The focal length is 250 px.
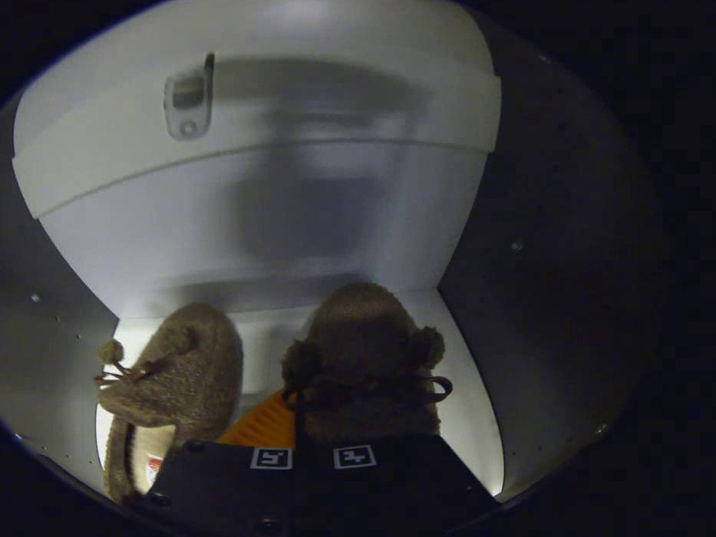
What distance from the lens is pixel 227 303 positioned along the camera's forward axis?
0.612 ft

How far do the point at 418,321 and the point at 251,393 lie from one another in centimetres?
14.8

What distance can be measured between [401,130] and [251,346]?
7.73 inches

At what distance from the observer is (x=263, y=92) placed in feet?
0.26

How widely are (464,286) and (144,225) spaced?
23.2 cm

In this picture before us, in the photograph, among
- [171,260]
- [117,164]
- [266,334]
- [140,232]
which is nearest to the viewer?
[117,164]

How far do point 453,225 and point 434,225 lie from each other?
16 millimetres

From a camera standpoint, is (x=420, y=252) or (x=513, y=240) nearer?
(x=513, y=240)

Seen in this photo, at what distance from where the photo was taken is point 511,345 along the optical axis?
13.9 cm

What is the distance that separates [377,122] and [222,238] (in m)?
0.12

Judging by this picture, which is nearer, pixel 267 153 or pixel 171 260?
pixel 267 153

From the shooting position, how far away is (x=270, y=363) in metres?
0.17

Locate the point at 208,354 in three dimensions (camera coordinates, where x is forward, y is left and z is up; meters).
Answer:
(0.122, 0.087, -0.060)

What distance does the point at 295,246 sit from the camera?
0.16 meters

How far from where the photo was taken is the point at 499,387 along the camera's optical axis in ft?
0.48

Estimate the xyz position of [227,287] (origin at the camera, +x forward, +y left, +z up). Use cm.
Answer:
(17.2, 9.8, -1.6)

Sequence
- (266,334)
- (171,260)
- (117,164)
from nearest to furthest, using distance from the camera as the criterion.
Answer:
(117,164)
(171,260)
(266,334)

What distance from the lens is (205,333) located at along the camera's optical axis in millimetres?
135

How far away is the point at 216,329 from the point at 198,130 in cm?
13.9

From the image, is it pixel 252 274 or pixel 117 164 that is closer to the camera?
pixel 117 164

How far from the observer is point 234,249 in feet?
0.48

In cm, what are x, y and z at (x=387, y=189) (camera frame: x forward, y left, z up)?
(13.8, -1.8, 5.1)

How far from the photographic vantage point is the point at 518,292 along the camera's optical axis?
0.13 metres
